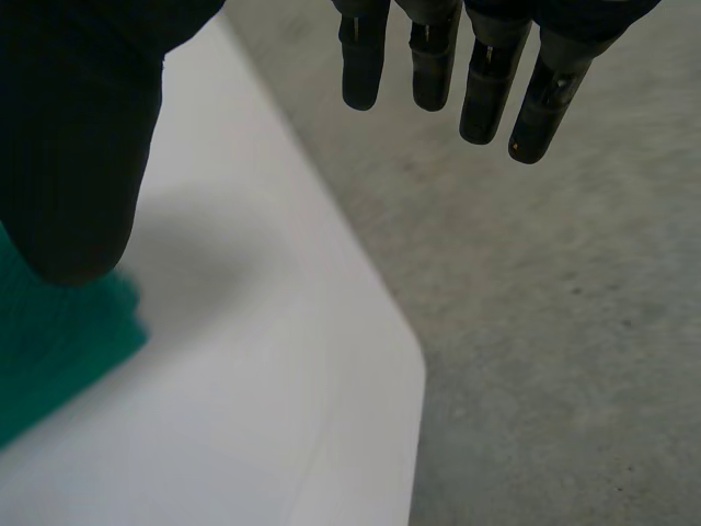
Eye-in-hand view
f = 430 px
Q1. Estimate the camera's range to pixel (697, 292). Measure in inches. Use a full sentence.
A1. The z-distance from the camera to pixel (697, 292) is 19.2 in.

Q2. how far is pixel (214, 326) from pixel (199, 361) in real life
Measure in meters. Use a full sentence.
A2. The segment joining pixel (199, 361) and pixel (214, 326) has a length of 0.028 m.

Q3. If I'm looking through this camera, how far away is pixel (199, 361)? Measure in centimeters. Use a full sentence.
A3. The distance between the lens and pixel (199, 361) is 24.3 cm.

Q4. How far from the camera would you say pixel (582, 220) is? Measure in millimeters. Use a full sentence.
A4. From the lens, pixel (582, 220) is about 494 mm away.

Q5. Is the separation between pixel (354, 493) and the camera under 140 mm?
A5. no

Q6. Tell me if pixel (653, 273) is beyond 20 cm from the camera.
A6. yes

